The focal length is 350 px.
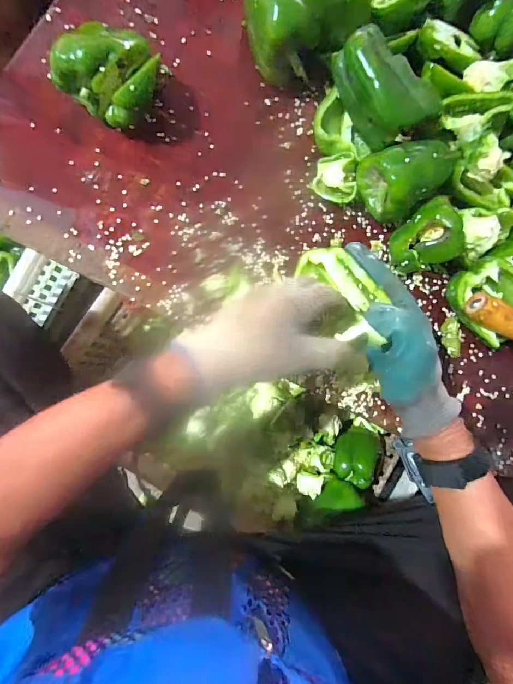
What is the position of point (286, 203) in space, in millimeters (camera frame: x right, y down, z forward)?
(37, -168, 430)

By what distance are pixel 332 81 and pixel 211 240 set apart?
0.234 meters

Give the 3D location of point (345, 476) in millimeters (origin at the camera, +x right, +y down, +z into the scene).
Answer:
(134, 202, 534)

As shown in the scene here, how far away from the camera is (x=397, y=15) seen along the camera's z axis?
0.419 metres

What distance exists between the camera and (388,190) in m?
0.384

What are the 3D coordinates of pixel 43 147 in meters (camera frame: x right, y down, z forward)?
(-0.242, -0.222, 0.404)

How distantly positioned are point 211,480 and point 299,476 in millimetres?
139

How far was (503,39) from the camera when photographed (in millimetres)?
430

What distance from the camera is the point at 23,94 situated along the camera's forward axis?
399 millimetres

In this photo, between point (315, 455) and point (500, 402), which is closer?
point (500, 402)

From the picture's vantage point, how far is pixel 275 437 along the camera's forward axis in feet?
1.753

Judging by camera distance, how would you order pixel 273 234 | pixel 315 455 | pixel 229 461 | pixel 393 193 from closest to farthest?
pixel 393 193 < pixel 273 234 < pixel 229 461 < pixel 315 455

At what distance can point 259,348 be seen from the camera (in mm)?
290

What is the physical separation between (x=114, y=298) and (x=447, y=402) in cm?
41.3

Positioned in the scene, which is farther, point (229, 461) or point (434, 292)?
point (229, 461)

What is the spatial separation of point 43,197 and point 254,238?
0.796ft

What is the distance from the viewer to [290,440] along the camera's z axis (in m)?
0.542

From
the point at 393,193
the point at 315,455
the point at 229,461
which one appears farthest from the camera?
the point at 315,455

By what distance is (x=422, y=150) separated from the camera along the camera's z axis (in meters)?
0.379

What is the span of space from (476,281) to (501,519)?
0.247m

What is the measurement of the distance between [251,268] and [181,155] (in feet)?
0.524

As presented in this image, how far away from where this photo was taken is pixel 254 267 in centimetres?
41.8
